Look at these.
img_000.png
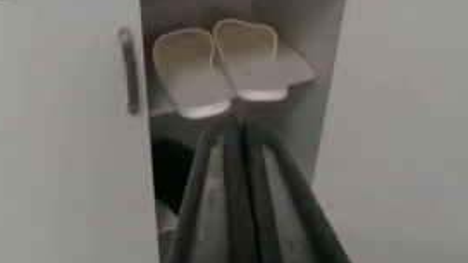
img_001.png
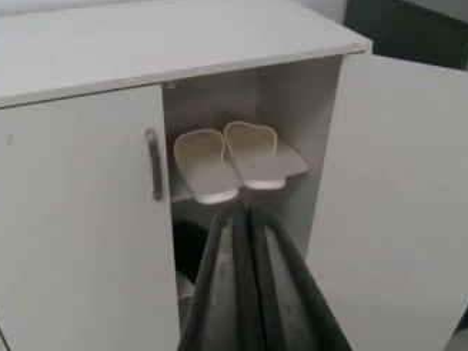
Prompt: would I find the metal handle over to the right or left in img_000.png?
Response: Left

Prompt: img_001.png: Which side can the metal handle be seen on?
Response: Left

